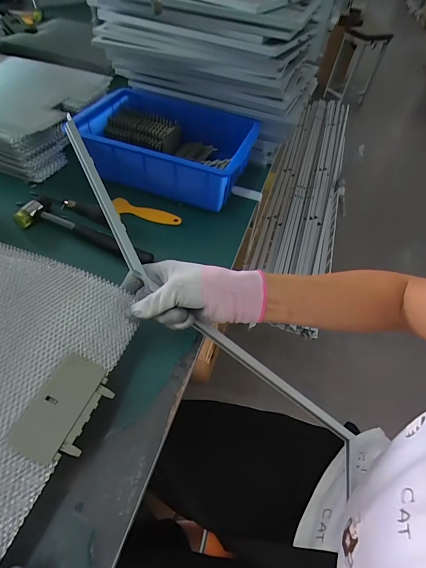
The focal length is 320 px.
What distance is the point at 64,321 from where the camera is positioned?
0.322 metres

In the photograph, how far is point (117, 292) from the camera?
0.348 m

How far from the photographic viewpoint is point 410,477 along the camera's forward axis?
262 mm

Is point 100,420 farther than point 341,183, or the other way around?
point 341,183

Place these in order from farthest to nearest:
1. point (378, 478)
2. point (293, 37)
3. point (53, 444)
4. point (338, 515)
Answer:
point (293, 37) > point (338, 515) > point (378, 478) > point (53, 444)

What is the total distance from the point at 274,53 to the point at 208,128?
0.668ft

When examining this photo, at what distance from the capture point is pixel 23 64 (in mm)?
680

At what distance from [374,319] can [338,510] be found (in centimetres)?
22.3

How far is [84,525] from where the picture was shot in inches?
10.94

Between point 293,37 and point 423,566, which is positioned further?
point 293,37

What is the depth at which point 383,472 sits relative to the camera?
0.973ft

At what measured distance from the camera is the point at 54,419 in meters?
0.276

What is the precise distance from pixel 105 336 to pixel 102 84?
59.4cm

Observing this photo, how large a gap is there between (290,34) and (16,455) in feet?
1.974

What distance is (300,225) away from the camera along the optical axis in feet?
2.671

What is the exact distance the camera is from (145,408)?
1.128 ft

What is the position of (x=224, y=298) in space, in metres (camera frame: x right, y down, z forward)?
(0.012, 0.016, 0.337)

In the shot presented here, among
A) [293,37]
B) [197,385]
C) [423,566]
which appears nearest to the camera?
[423,566]

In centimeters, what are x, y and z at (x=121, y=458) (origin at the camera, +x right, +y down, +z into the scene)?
(-8.8, 16.9, 31.1)

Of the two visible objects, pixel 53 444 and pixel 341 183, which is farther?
pixel 341 183

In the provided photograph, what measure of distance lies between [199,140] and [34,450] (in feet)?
1.973

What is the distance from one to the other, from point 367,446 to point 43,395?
404 mm

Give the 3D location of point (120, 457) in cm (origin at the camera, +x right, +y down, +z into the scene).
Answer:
(-9.0, 16.8, 31.1)
